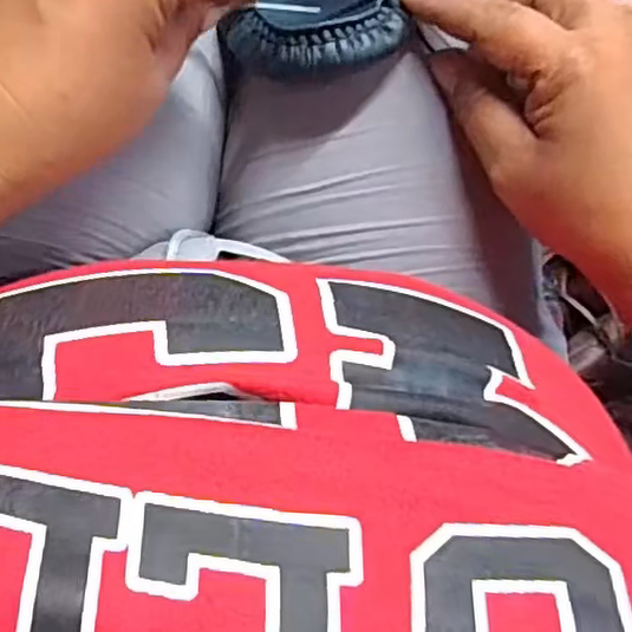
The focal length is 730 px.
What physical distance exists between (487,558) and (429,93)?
0.209 m

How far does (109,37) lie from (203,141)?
0.124m

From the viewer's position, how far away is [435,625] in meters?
0.152

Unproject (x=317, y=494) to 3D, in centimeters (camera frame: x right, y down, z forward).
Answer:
(-0.1, 3.7, 16.3)

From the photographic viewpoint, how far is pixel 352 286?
252mm

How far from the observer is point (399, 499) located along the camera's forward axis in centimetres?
16.6

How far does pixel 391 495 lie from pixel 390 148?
0.626ft

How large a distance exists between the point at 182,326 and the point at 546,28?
0.566ft

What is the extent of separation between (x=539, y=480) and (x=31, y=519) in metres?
0.112

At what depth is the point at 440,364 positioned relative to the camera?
0.233 m

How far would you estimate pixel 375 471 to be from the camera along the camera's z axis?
0.168m

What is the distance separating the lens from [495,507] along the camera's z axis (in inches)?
6.71

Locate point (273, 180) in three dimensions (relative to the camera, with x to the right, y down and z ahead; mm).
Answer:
(-22, -63, 334)

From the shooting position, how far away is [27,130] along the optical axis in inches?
8.17

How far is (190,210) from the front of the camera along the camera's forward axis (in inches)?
13.45

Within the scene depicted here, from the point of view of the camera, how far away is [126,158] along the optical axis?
30.0 cm

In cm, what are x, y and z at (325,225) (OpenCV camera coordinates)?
(0.2, -4.2, 33.3)

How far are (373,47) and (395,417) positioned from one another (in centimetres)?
16.5
